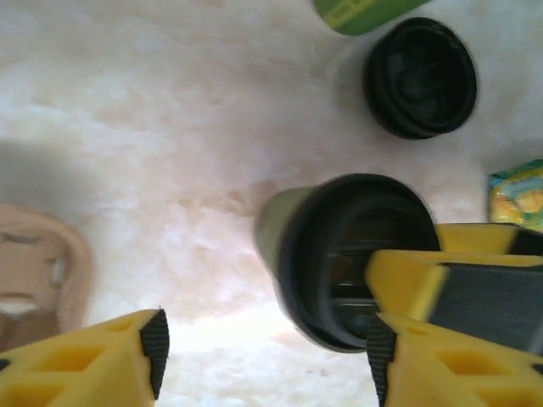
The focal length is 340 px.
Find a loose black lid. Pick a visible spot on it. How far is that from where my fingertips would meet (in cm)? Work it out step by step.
Where the fingertips would meet: at (268, 328), depth ~ 9.4 cm
Loose black lid: at (420, 76), depth ~ 26.2 cm
Forward = object depth - fingertip depth = 26.2 - 9.4 = 16.8 cm
Right of the fingertips ~ 12.2 cm
Down from the fingertips ~ -13.7 cm
Straight-line distance = sqrt(forward**2 + right**2 + down**2) = sqrt(16.8**2 + 12.2**2 + (-13.7)**2) = 24.9 cm
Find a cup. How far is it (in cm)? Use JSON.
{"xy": [339, 254], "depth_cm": 14.9}
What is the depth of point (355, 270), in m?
0.15
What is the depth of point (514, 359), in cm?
6.6
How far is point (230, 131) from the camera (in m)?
0.25
